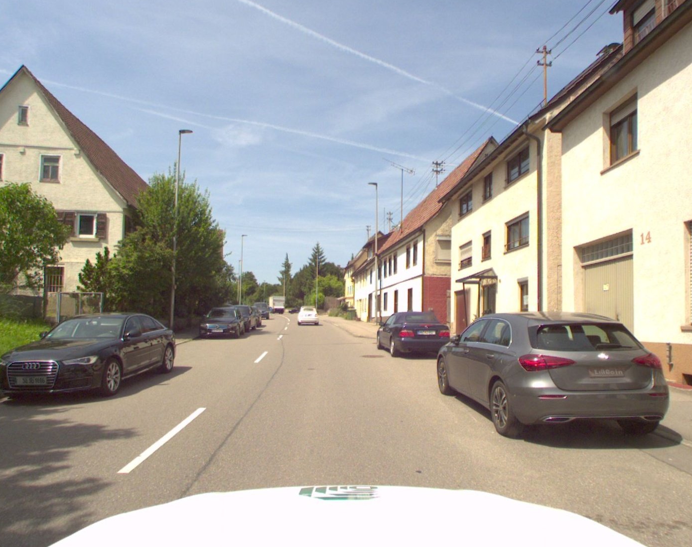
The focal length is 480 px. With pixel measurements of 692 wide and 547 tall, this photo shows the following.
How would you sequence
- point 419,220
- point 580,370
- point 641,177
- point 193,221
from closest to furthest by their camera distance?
point 580,370 < point 641,177 < point 193,221 < point 419,220

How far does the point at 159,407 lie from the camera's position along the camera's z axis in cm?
720

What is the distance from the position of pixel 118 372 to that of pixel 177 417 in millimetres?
2834

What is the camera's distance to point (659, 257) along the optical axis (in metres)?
9.54

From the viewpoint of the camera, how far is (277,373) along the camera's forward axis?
11.0m

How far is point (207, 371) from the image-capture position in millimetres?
11196

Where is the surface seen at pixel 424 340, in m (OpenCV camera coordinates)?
(2.25, 1.94, 13.95)

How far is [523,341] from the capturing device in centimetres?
556

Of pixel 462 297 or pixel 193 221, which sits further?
pixel 193 221

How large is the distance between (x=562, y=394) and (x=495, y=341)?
1342 mm

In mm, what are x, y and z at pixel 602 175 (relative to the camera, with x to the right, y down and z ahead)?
(5976, -2229, 11679)

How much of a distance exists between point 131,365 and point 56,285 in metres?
15.2

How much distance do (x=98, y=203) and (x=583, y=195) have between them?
1970cm

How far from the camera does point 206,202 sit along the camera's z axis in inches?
1061

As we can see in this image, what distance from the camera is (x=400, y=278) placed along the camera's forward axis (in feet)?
96.8

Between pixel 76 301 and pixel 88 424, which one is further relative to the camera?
pixel 76 301

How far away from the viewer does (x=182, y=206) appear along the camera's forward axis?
1003 inches

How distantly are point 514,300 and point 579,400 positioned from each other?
11928 millimetres

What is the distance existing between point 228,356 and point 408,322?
5570mm

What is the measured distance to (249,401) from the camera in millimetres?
7684

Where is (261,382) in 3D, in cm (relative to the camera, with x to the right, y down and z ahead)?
(-171, 217, 951)

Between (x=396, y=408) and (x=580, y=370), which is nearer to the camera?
(x=580, y=370)

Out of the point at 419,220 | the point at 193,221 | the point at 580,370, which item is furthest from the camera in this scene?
the point at 419,220
